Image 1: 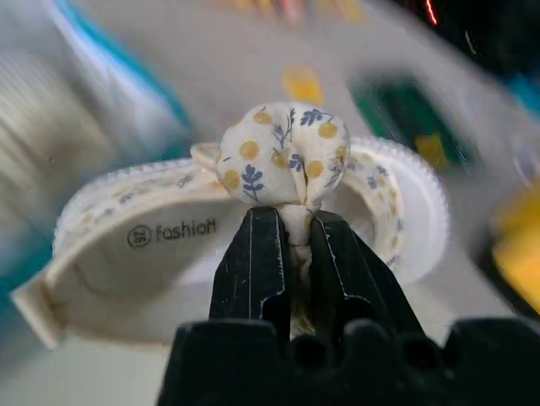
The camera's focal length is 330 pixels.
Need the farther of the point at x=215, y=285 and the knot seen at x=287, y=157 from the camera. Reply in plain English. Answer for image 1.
The knot seen at x=287, y=157 sits farther back.
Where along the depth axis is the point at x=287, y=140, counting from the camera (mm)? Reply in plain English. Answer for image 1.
Looks like 95mm.
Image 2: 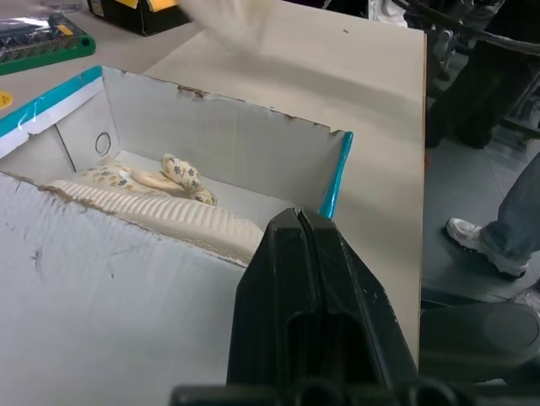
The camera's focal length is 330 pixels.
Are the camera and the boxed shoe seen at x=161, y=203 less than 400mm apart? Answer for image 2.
yes
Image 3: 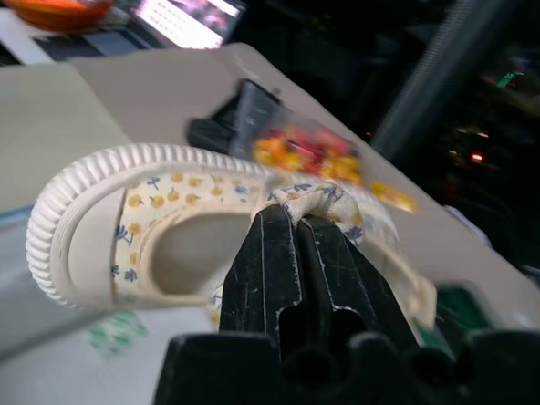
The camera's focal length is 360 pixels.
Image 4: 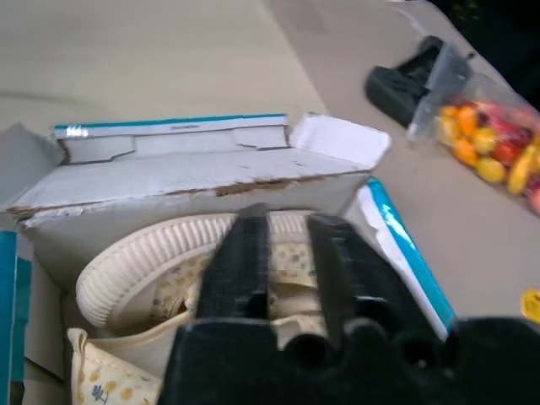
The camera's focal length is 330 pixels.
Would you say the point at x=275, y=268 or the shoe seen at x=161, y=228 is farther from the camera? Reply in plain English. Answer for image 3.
I think the shoe seen at x=161, y=228.
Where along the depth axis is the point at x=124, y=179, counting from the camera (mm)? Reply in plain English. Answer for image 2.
It's about 217mm away.
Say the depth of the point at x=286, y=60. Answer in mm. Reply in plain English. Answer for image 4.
Close to 457mm.
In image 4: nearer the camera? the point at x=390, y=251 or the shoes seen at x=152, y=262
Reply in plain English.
That's the shoes seen at x=152, y=262.
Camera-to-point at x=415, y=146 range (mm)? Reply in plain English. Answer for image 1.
It's roughly 346mm from the lens.
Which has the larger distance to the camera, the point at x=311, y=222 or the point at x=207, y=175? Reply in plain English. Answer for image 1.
That would be the point at x=207, y=175.
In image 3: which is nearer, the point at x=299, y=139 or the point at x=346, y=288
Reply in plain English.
The point at x=346, y=288, I think.
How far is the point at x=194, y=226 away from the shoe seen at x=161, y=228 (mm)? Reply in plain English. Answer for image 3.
I'd say 11mm.
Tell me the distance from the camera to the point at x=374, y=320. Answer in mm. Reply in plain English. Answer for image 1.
Depth: 63mm.
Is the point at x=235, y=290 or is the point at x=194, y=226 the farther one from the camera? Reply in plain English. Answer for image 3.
The point at x=194, y=226 is further away.
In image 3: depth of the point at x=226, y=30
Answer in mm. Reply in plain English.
I'd estimate 823mm.
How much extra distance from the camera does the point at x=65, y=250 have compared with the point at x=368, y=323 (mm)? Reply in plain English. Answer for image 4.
By about 115mm.
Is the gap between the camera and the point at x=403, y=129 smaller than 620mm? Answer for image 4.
yes
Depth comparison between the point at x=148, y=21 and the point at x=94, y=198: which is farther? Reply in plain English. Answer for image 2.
That's the point at x=148, y=21.
